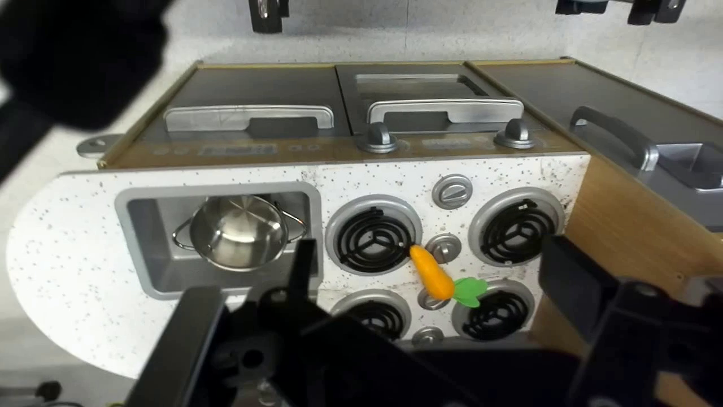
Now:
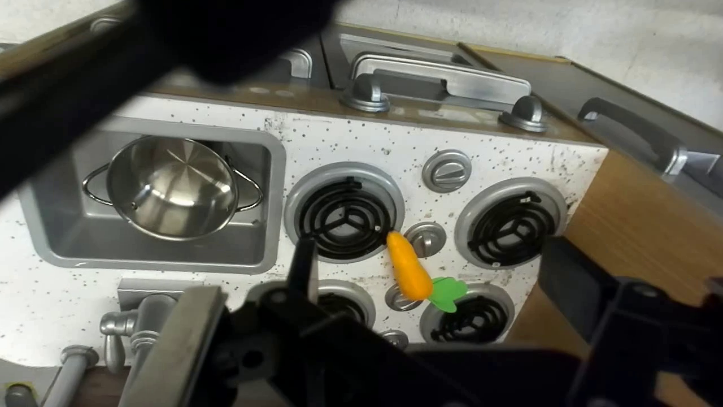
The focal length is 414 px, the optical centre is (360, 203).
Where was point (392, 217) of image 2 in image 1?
[412, 234]
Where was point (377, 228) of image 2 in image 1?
[401, 244]
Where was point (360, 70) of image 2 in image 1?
[373, 115]
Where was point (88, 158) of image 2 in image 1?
[173, 216]
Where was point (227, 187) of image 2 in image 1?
[277, 225]
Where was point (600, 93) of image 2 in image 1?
[597, 94]
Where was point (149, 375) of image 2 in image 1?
on the gripper
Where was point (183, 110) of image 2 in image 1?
[240, 174]
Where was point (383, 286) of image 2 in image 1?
[414, 291]
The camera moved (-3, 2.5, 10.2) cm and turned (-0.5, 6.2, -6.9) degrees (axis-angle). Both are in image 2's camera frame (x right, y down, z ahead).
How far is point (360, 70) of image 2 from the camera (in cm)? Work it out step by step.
Match in image 1: (373, 115)
Lens distortion: small
Without the rotation = (373, 115) rotated by (0.5, -6.2, 6.9) degrees = (339, 111)
Parallax in y = 111 − 70 = 41 px
Pixels from centre = 111 − 203 = -92 px
Depth = (focal length × move down − pixels from centre × move ahead) ÷ parallax = (414 × 2.5 − (-92) × 10.2) ÷ 41 = (1035 − (-938.4)) ÷ 41 = 1973.4 ÷ 41 = 48.1 cm
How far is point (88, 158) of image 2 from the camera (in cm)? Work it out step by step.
Match in image 1: (173, 216)
Lens distortion: small
Without the rotation = (173, 216) rotated by (0.5, -6.2, 6.9) degrees = (116, 186)
Parallax in x = 116 − 88 = 28 px
Pixels from centre = 116 − 360 = -244 px
Depth = (focal length × move right − pixels from centre × move ahead) ÷ parallax = (414 × (-3) − (-244) × 10.2) ÷ 28 = (-1242 − (-2488.8)) ÷ 28 = 1246.8 ÷ 28 = 44.5 cm
